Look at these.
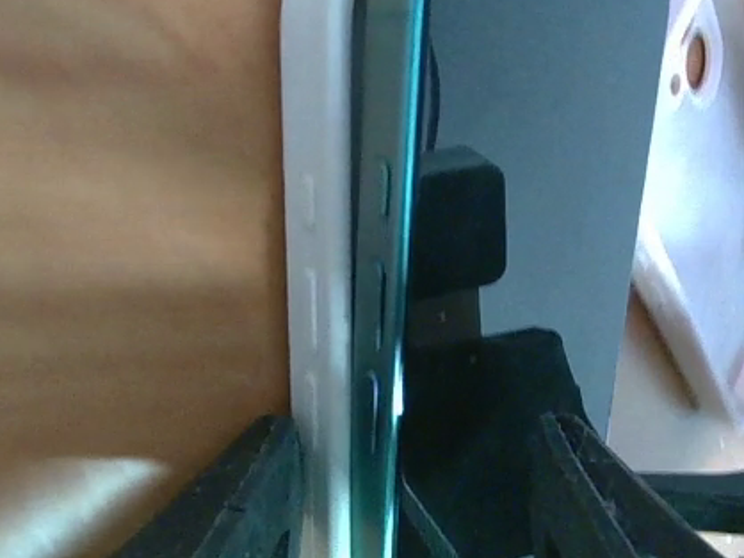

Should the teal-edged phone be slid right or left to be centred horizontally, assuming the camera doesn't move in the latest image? left
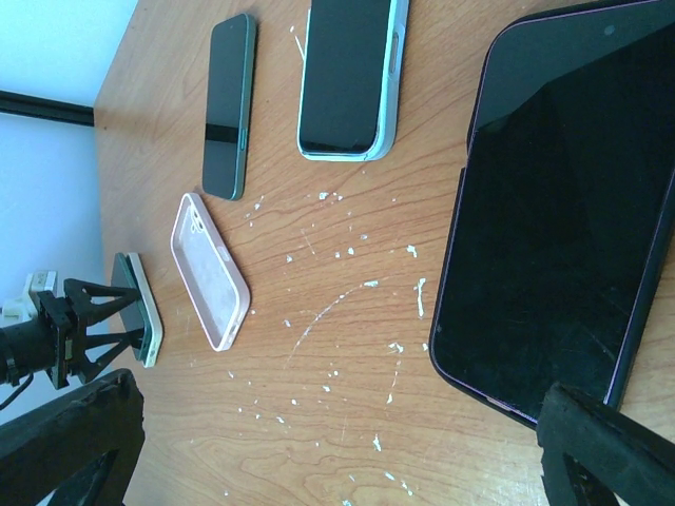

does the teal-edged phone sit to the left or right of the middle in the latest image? left
